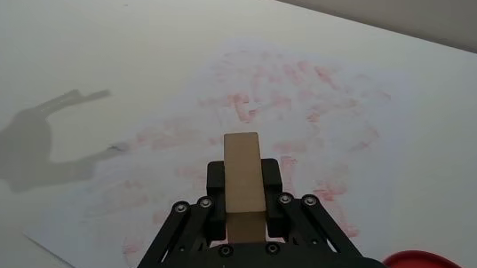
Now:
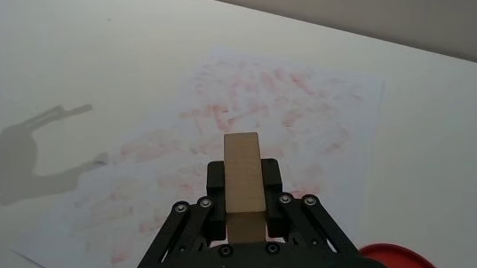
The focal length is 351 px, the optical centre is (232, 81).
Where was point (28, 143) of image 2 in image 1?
[42, 126]
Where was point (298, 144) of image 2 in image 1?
[324, 140]
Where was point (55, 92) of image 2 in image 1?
[70, 76]
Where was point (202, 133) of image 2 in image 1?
[222, 124]
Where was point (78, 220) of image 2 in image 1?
[91, 209]
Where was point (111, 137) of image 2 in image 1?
[127, 124]
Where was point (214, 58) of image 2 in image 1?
[235, 47]
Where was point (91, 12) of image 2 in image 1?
out of view
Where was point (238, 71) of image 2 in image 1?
[260, 62]
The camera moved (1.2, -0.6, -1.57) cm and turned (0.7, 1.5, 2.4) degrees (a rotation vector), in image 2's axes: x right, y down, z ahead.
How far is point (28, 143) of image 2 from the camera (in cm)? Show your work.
Same point in image 1: (42, 126)
Lens distortion: small
Without the rotation = (42, 126) rotated by (-0.7, -1.5, -2.4) degrees = (32, 139)
Shift in x = 32 - 28 = 4 px, too small to triangulate
Depth ≈ 31.4 cm
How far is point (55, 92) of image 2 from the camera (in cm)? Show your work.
Same point in image 1: (70, 76)
Lens distortion: small
Without the rotation = (70, 76) rotated by (-0.7, -1.5, -2.4) degrees = (59, 87)
Shift in y = 87 - 92 = -5 px, too small to triangulate
Depth ≈ 37.5 cm
